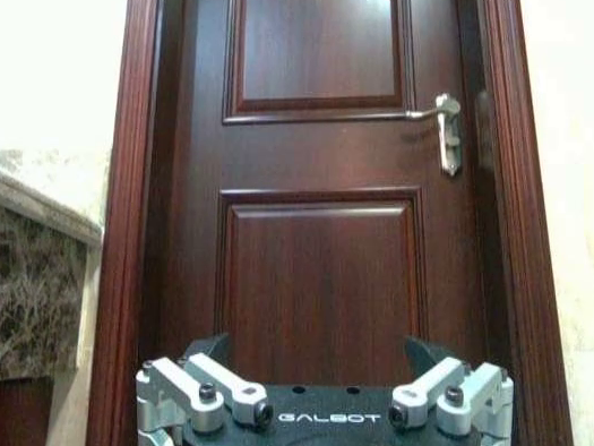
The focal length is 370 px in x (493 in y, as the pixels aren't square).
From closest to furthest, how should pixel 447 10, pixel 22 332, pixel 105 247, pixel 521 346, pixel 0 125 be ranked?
1. pixel 22 332
2. pixel 521 346
3. pixel 105 247
4. pixel 0 125
5. pixel 447 10

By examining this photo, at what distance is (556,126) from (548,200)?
0.395 ft

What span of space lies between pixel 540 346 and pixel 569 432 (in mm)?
107

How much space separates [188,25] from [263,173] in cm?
36.1

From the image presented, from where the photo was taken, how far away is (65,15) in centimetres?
84.1

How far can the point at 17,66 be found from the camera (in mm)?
816

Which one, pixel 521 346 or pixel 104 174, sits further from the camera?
pixel 104 174

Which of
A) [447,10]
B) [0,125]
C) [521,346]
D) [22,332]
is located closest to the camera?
[22,332]

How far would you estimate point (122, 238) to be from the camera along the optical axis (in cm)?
70.5

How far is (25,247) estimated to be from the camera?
0.557 m

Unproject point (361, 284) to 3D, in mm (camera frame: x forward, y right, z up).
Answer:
(787, 138, -99)

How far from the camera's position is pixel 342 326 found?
773 mm

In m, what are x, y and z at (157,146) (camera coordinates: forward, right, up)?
(0.782, -0.296, 0.122)

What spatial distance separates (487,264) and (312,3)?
61.9 cm

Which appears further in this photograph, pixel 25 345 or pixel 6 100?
pixel 6 100

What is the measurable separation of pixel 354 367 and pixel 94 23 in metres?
0.810

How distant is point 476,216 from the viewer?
781 mm

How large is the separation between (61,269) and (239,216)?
34.7 centimetres

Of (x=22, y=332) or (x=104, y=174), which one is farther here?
(x=104, y=174)

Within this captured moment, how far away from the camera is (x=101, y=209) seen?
72.7 centimetres

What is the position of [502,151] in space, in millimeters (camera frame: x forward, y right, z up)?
(709, 400, 105)

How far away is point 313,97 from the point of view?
878 mm

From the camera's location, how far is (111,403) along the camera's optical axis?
2.117 feet
